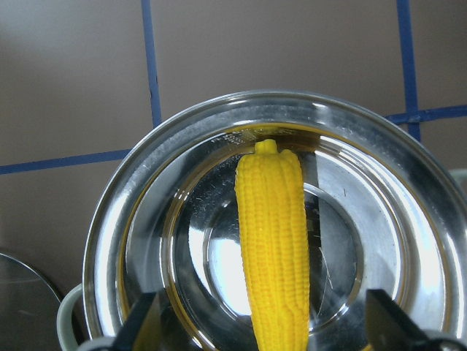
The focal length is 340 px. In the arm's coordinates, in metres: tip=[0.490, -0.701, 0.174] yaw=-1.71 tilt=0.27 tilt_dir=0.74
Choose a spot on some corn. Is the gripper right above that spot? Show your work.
Corn: pixel (270, 180)
Going straight down, the gripper lands at: (276, 268)
Gap right in the picture ≈ -0.001 m
Gap up in the picture ≈ 0.059 m
Picture right, in the arm's axes = (cos(yaw), sin(yaw)) = (cos(-1.71), sin(-1.71)) = (-0.139, -0.990)
Picture up, in the arm's axes = (-sin(yaw), cos(yaw)) = (0.990, -0.139)
Move = gap right × picture right + gap up × picture up = -0.001 × (-0.139, -0.990) + 0.059 × (0.990, -0.139) = (0.059, -0.007) m
Goal = tip + move = (0.490, -0.701) + (0.059, -0.007) = (0.549, -0.708) m
Length of the move = √(0.059² + (-0.007)²) = 0.059 m
Lined up (within 0.02 m)? 0.059 ≥ 0.02, so no
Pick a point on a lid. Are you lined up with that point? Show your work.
Lid: pixel (387, 216)
Going straight down, the gripper lands at: (276, 268)
Gap right in the picture ≈ 0.075 m
Gap up in the picture ≈ 0.034 m
Picture right, in the arm's axes = (cos(yaw), sin(yaw)) = (cos(-1.71), sin(-1.71)) = (-0.139, -0.990)
Picture up, in the arm's axes = (-sin(yaw), cos(yaw)) = (0.990, -0.139)
Move = gap right × picture right + gap up × picture up = 0.075 × (-0.139, -0.990) + 0.034 × (0.990, -0.139) = (0.023, -0.079) m
Goal = tip + move = (0.490, -0.701) + (0.023, -0.079) = (0.513, -0.780) m
Length of the move = √(0.023² + (-0.079)²) = 0.082 m
Lined up (within 0.02 m)? 0.082 ≥ 0.02, so no
